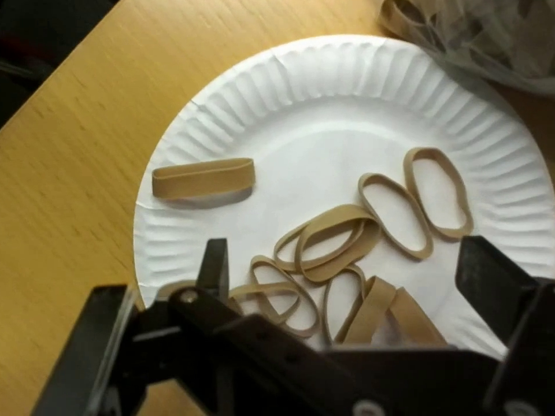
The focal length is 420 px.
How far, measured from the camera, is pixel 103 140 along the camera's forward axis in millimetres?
243

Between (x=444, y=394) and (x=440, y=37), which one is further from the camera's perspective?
(x=440, y=37)

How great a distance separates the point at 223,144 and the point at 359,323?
0.127 metres

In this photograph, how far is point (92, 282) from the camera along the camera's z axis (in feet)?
0.840

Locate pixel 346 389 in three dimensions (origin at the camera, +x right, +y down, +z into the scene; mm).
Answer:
(12, 32, 74)

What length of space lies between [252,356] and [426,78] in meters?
0.180

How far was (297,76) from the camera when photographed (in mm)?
222

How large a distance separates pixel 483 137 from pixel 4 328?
11.92 inches

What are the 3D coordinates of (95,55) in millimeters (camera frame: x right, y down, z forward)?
(-102, -86, 236)

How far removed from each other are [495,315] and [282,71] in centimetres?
15.1

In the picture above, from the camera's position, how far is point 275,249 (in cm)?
24.2

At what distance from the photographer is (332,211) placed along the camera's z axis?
0.782 ft

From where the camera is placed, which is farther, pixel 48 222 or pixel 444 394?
pixel 48 222

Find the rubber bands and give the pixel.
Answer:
[366,234]

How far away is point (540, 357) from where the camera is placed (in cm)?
8.6

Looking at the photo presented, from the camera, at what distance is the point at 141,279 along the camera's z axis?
0.247m

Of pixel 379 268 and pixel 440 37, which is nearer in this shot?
pixel 440 37

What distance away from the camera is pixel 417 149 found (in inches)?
8.96

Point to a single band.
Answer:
(206,183)

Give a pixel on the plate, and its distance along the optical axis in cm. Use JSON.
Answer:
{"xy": [338, 64], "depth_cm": 21.9}
